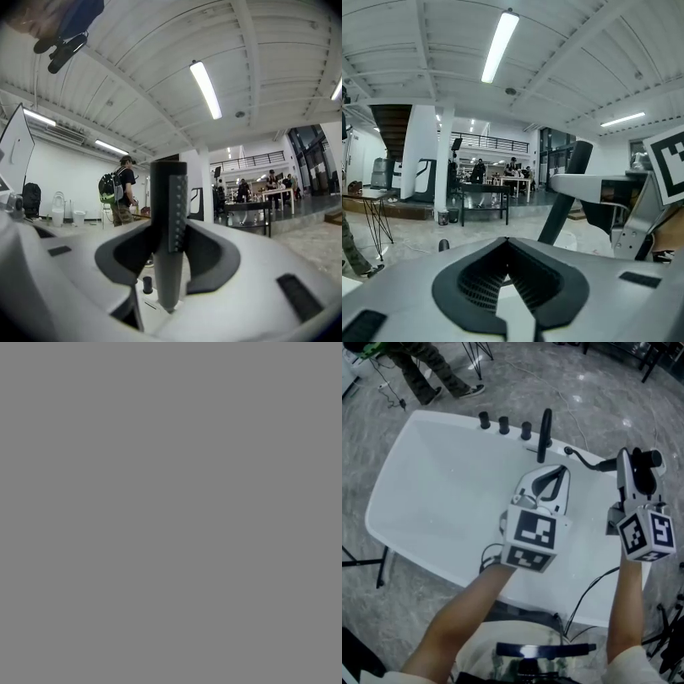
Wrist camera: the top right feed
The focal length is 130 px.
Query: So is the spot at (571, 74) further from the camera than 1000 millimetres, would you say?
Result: yep
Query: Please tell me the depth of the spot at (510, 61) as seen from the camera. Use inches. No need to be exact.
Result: approximately 68 inches
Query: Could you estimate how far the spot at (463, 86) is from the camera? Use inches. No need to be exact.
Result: approximately 92 inches
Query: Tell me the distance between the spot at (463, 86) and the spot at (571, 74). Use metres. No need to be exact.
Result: approximately 2.14 metres
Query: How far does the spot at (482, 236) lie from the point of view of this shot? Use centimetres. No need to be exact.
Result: approximately 203 centimetres
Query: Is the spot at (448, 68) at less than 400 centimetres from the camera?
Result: yep
